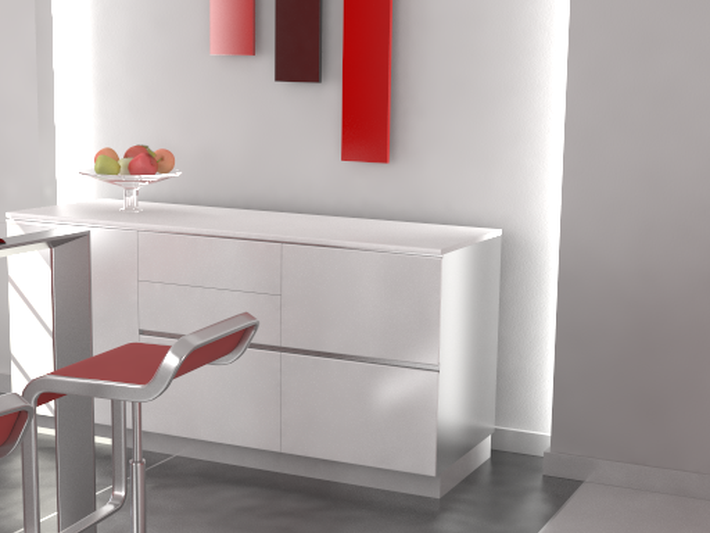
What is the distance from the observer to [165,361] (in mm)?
2790

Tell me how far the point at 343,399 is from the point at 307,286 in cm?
41

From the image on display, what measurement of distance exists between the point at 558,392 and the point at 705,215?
84cm

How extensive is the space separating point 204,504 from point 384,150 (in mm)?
1522

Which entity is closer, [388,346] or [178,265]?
[388,346]

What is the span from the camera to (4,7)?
5297 millimetres

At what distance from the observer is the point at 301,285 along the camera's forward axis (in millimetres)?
4312

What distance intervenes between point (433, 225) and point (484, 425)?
2.56 ft

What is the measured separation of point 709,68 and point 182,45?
2226 mm

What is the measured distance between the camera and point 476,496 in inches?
168

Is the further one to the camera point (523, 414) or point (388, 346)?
point (523, 414)

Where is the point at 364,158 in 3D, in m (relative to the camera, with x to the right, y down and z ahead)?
(0.04, -0.42, 4.83)

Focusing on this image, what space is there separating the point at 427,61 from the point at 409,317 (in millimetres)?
1120

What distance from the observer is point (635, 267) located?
4.26m

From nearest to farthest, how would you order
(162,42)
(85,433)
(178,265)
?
(85,433)
(178,265)
(162,42)

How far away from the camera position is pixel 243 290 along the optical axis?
442cm

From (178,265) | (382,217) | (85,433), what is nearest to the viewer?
(85,433)

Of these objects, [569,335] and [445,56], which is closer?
[569,335]

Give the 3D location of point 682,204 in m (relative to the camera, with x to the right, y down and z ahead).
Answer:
(1.13, -0.21, 4.16)

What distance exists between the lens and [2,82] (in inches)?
211

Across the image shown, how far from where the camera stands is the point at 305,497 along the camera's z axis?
4.25 meters

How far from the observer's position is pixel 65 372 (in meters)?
2.94

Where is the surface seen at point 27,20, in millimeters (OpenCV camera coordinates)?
(-1362, -1026, 5253)
